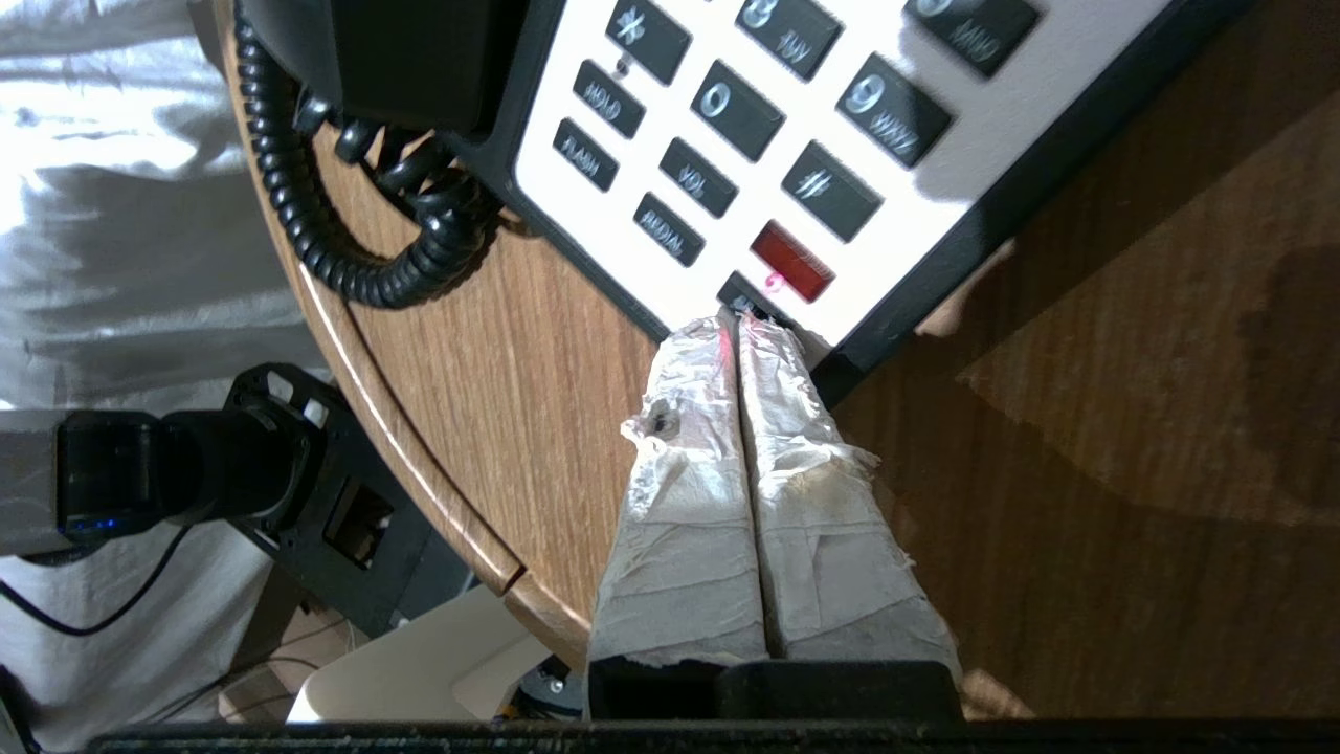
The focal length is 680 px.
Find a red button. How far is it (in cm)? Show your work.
Location: (791, 260)
Endpoints: (760, 234), (824, 292)
Span in the image = sqrt((824 - 760)^2 + (292 - 234)^2) = 86 px
True span: about 1.5 cm
Distance from the camera = focal length * true span / span in the image = 680 * 1.5 / 86 = 11.9 cm
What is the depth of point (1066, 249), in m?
0.125
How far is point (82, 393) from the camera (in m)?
0.511
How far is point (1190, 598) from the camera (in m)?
0.136
